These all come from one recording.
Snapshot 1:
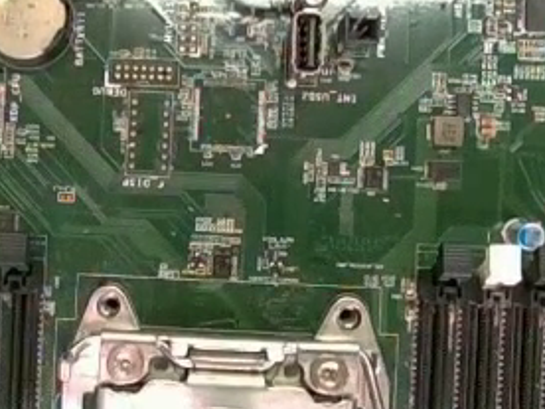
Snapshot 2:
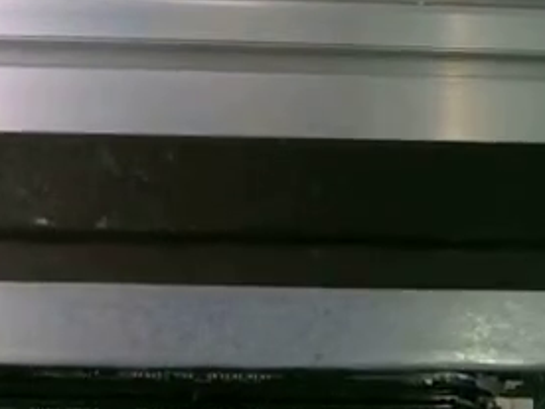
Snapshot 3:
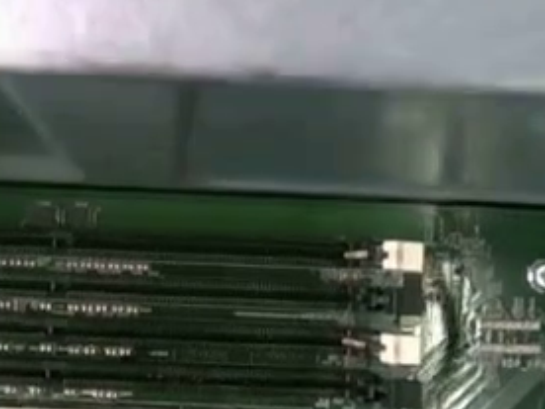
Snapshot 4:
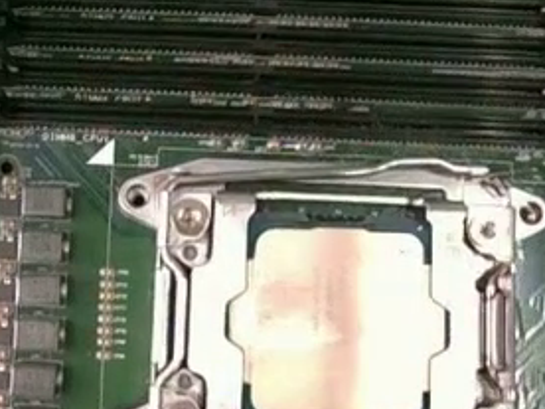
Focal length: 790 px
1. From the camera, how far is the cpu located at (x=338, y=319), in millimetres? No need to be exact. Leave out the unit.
180
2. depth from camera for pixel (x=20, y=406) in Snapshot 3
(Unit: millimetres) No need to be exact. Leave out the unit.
180
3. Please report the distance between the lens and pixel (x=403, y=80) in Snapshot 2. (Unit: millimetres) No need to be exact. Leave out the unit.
250
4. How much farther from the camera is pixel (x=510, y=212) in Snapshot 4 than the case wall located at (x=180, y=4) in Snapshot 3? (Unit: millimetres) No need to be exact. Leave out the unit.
150
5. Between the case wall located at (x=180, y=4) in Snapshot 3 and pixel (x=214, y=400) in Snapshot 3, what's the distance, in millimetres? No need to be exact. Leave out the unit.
155
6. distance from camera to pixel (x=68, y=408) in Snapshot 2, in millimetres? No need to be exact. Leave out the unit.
201
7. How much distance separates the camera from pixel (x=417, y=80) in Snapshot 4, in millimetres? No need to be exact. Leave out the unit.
194
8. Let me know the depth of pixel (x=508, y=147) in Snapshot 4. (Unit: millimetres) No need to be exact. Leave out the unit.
197
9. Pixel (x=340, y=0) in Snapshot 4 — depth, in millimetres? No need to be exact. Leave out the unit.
194
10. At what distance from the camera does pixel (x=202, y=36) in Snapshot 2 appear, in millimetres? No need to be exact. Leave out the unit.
239
